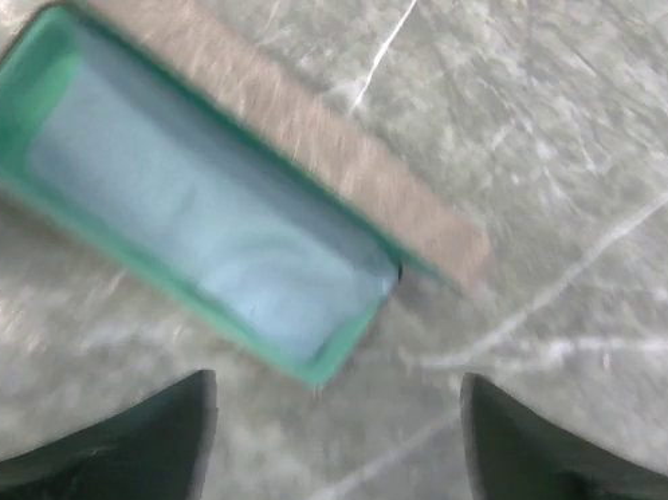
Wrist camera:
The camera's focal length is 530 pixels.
The light blue soft cloth measures 5 cm across.
End to end, the light blue soft cloth spans about 14 cm.
The light blue soft cloth has a depth from the camera of 20 cm.
